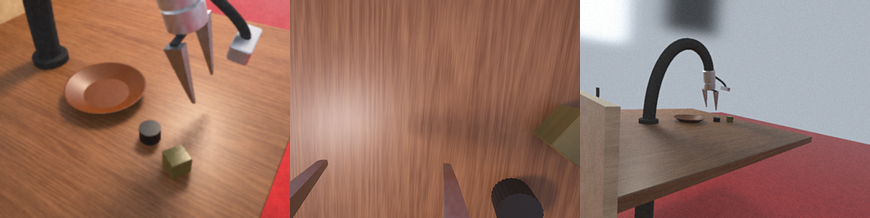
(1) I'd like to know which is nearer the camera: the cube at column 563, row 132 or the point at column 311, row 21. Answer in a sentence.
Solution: Of the cube at column 563, row 132 and the point at column 311, row 21, nearest the camera position is the cube at column 563, row 132.
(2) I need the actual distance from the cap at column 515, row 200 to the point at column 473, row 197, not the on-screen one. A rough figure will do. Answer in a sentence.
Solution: A straight line from the cap at column 515, row 200 to the point at column 473, row 197 would be 5 centimetres long.
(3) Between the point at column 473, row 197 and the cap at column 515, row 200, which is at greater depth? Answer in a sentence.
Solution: Of the point at column 473, row 197 and the cap at column 515, row 200, the more distant from the viewpoint is the point at column 473, row 197.
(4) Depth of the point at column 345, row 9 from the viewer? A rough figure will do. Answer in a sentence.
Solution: The point at column 345, row 9 appears at a camera distance of 18 centimetres.
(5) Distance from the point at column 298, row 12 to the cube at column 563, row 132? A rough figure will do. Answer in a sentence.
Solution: As the crow flies, the cube at column 563, row 132 to the point at column 298, row 12 is 26 centimetres.
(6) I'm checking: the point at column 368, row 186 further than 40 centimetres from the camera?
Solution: no
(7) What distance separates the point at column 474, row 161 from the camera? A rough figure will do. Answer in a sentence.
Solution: The z-distance from the camera to the point at column 474, row 161 is 19 centimetres.
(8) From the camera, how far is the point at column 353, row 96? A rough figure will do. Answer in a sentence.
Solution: The z-distance from the camera to the point at column 353, row 96 is 19 centimetres.
